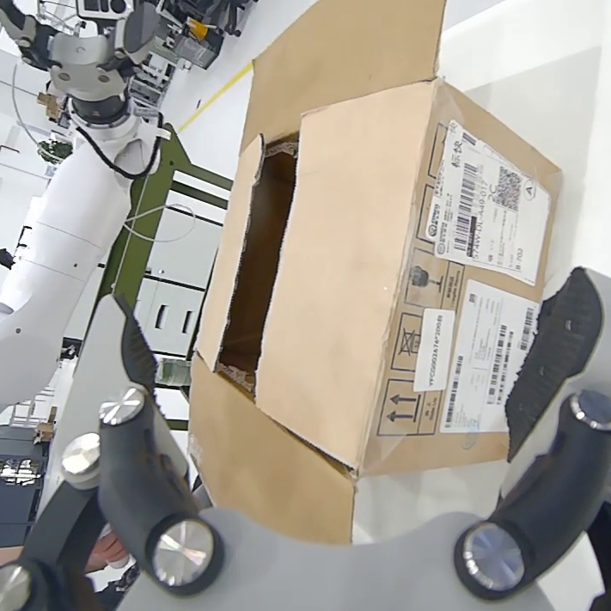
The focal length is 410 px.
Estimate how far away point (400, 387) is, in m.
0.232
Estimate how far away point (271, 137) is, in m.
0.410
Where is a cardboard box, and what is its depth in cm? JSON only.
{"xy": [374, 299], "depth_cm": 23.7}
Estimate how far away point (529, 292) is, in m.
0.300
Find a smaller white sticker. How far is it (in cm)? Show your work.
Pixel: (435, 346)
Edge pixels: (430, 390), (439, 310)
Span in pixels = √((439 - 430)² + (390 - 310)²) = 81 px
Physical span ≈ 4.9 cm
Depth = focal length · physical span / span in pixels = 410 · 4.9 / 81 = 24.8 cm
